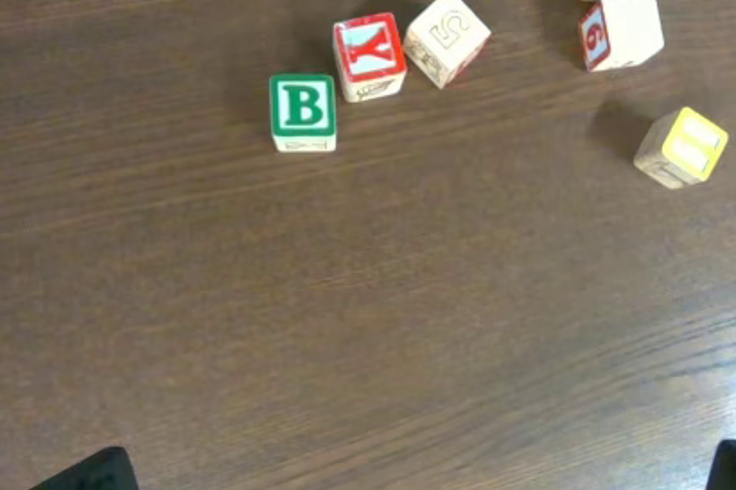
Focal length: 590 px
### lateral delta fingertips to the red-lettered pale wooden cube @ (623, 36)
0.102 meters to the right or so.

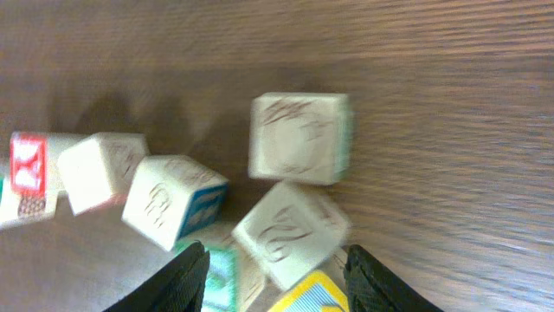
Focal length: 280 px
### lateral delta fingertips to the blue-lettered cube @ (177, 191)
0.040 meters to the left or so.

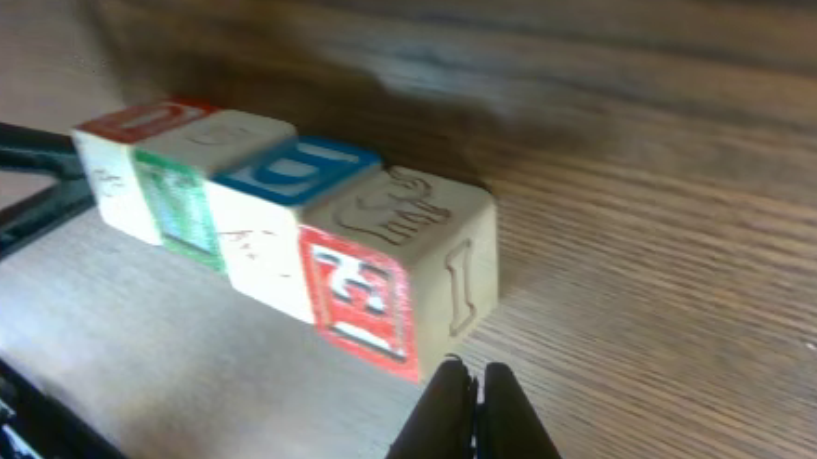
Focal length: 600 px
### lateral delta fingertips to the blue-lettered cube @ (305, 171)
0.037 meters to the left or so.

